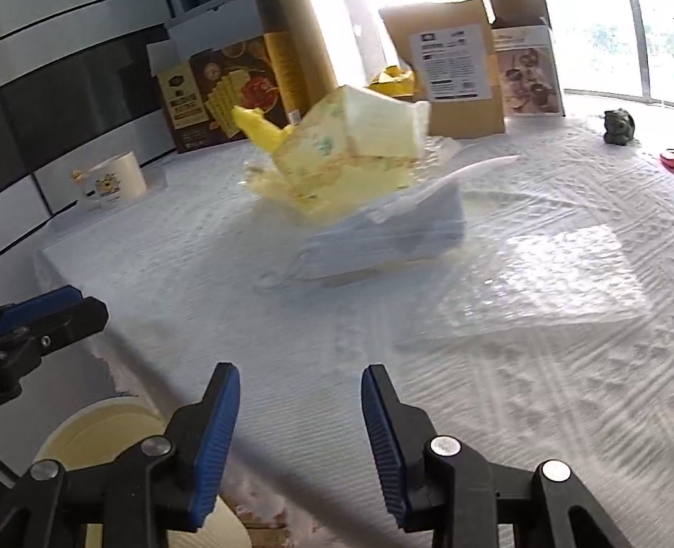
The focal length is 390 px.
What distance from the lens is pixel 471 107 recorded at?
16.87 inches

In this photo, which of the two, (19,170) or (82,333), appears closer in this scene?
(82,333)

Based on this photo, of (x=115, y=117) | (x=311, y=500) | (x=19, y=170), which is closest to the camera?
(x=311, y=500)

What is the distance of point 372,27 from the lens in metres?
2.062

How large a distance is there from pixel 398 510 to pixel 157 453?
0.053 metres

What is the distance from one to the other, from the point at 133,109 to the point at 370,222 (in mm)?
944

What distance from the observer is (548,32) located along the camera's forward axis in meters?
0.369

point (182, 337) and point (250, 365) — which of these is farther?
point (182, 337)

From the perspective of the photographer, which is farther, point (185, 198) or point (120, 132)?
point (120, 132)

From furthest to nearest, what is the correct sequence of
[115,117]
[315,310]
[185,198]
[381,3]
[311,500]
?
[381,3] > [115,117] > [185,198] > [315,310] > [311,500]

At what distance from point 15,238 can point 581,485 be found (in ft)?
3.334

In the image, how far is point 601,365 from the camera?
13.4 cm

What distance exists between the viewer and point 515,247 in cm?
22.4

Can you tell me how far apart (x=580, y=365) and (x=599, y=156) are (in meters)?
0.291

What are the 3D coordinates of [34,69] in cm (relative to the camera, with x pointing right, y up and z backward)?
(-71.3, 50.2, -60.3)

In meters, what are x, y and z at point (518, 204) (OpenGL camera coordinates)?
(0.142, 0.054, -0.271)

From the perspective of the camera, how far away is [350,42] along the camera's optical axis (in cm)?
217.4

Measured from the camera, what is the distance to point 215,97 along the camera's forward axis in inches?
29.66

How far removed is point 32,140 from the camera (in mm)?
651

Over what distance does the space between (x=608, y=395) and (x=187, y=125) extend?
927 mm

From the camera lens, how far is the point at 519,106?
0.448 m

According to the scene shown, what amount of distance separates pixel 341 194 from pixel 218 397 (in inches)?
8.28

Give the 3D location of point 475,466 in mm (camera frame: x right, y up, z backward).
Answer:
(31, -41, -72)
